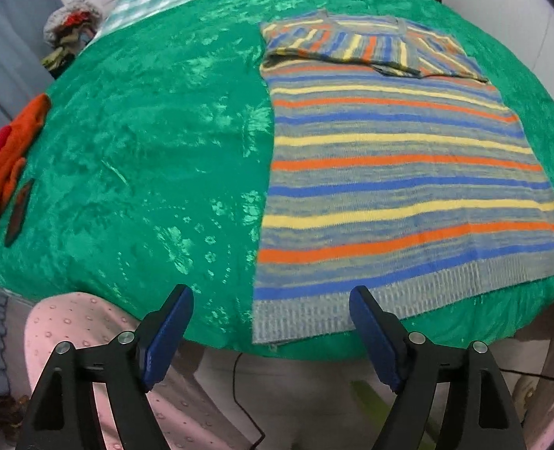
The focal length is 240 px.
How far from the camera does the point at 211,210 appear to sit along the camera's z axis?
0.194 metres

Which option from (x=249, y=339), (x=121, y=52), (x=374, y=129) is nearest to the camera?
(x=249, y=339)

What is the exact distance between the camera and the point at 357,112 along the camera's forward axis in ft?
0.704

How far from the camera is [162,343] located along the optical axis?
0.239ft

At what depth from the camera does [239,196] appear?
0.646 ft

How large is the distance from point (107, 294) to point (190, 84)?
0.290 m

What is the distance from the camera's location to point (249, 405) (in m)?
0.594

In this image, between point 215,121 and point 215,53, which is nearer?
point 215,121

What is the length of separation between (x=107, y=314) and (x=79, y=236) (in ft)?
0.335

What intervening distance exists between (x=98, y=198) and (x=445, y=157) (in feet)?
1.202

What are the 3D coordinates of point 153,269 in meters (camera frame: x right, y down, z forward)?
(-0.104, 0.037, 0.183)

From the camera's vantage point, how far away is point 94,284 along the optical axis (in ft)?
0.599

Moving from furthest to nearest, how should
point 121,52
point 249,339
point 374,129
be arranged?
point 121,52
point 374,129
point 249,339

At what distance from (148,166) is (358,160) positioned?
211mm

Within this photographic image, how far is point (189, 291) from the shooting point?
0.108 meters

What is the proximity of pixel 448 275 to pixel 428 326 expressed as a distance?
0.041 meters

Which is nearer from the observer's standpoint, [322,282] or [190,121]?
[322,282]

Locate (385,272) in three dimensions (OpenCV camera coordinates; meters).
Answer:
(0.077, 0.034, 0.158)

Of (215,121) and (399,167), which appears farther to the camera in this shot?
(215,121)

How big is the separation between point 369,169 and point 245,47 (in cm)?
30.4

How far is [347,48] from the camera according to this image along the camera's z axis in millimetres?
271

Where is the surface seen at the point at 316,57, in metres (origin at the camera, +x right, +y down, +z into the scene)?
(0.056, -0.227, 0.267)

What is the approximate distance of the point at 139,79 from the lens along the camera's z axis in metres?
0.337
